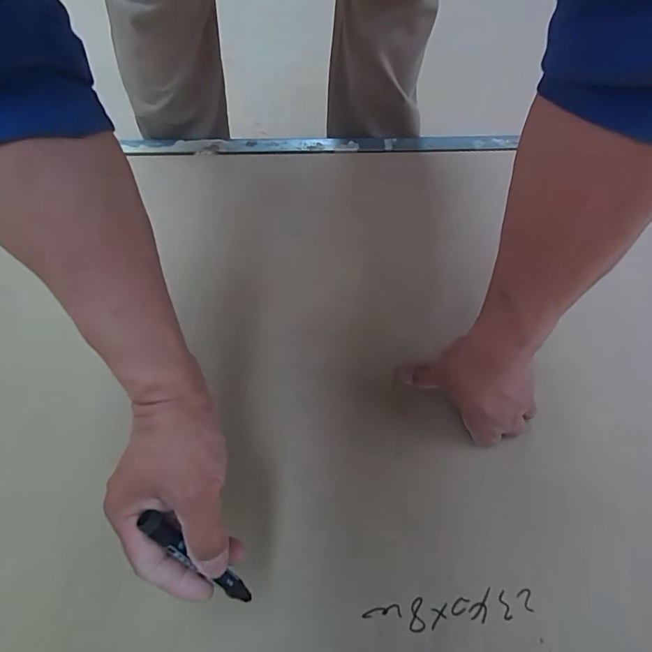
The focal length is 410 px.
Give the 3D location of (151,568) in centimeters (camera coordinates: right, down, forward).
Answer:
(-11.7, 16.2, 27.7)

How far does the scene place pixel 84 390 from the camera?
0.482m

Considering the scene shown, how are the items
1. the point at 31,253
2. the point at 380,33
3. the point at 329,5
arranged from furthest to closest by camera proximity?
the point at 329,5 > the point at 380,33 > the point at 31,253

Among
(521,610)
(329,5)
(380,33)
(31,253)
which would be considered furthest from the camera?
(329,5)

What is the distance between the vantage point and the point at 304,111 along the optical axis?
1.537 m

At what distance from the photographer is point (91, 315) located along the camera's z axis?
26.7cm

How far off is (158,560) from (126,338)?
5.97 inches

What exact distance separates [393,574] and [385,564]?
0.011 m

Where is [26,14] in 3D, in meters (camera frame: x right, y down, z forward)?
(-0.154, -0.161, 0.214)

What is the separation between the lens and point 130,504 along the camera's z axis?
0.273m

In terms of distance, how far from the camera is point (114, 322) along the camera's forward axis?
0.274m

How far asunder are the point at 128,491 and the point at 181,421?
55mm

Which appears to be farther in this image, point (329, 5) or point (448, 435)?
point (329, 5)

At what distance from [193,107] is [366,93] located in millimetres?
276

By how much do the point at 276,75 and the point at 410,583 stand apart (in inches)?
64.58

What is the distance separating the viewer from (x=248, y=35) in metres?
1.503

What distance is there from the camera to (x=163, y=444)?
27.7 centimetres

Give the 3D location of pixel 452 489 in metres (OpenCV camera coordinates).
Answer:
(0.130, 0.167, 0.424)

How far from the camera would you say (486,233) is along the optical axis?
0.557 m

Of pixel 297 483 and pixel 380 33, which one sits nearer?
pixel 297 483

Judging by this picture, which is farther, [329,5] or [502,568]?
[329,5]

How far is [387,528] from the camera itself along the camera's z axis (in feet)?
1.368

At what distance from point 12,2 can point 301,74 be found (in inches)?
59.23
